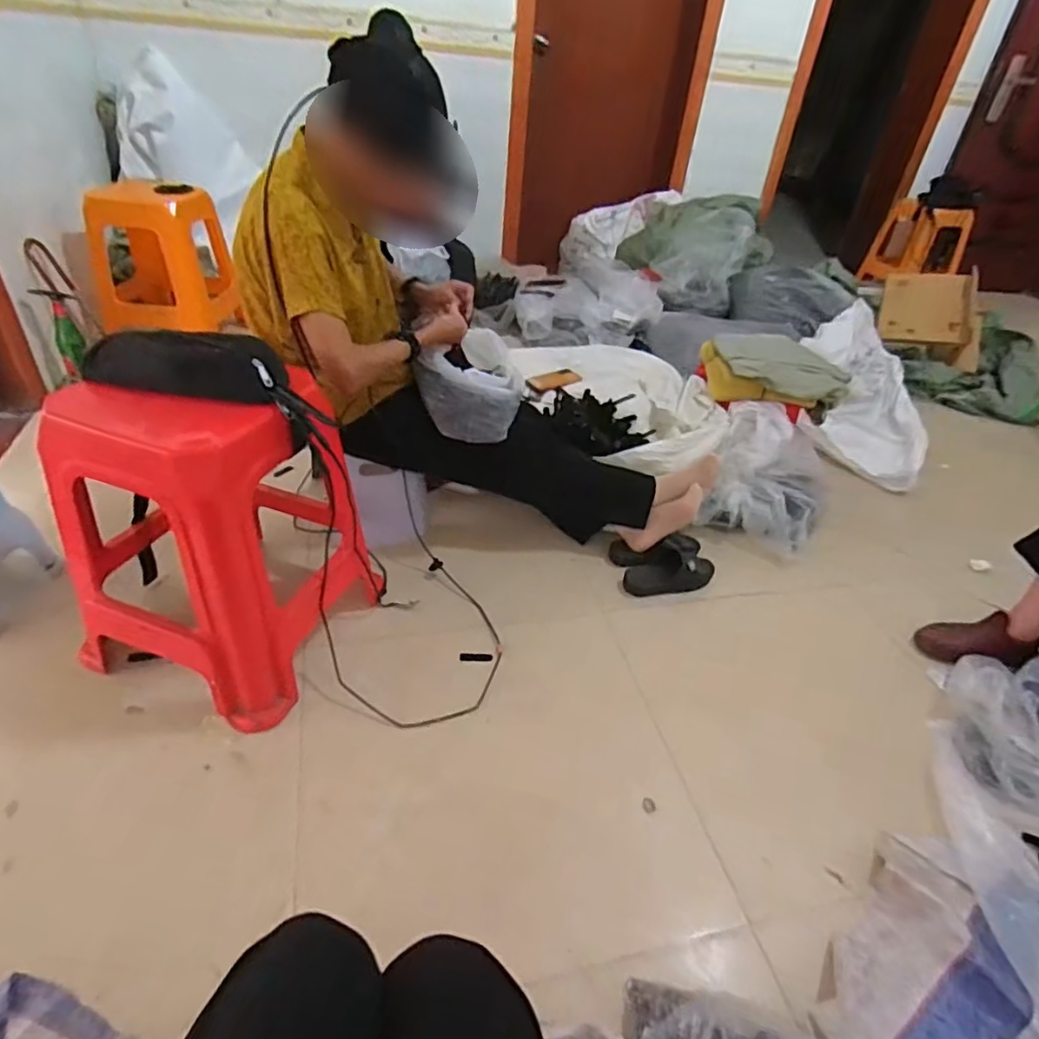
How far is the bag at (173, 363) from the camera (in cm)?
90.4
